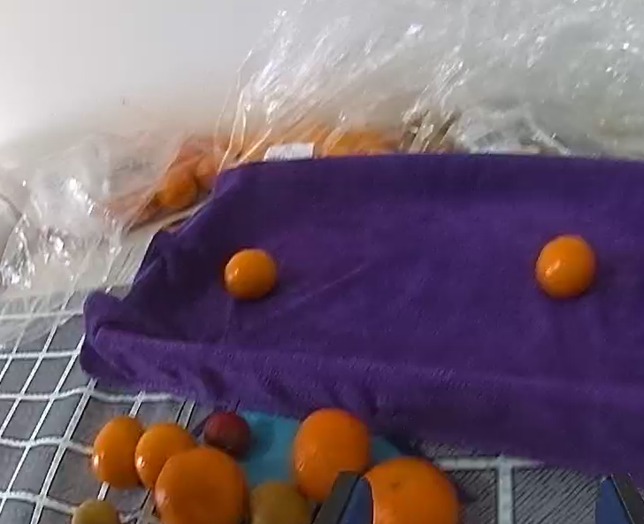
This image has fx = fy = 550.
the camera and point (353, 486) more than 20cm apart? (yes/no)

No

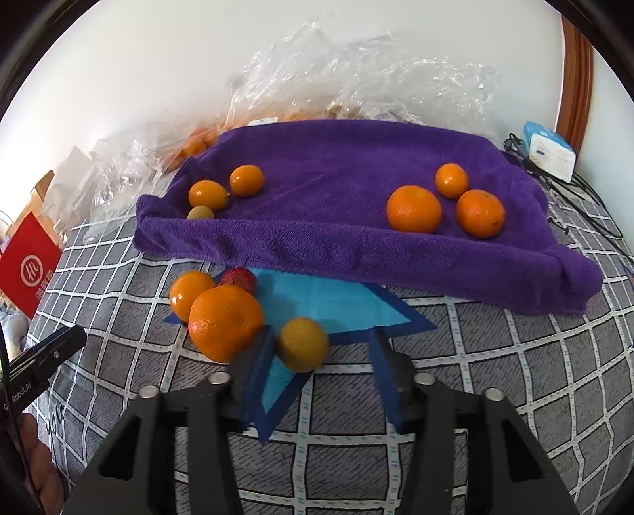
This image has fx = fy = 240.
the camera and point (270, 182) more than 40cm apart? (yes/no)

No

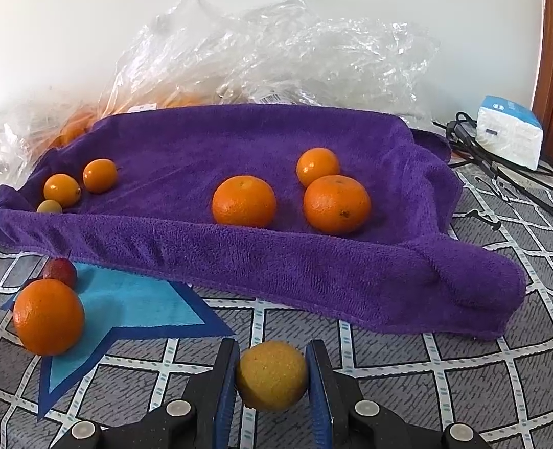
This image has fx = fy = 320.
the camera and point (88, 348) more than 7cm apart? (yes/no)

Yes

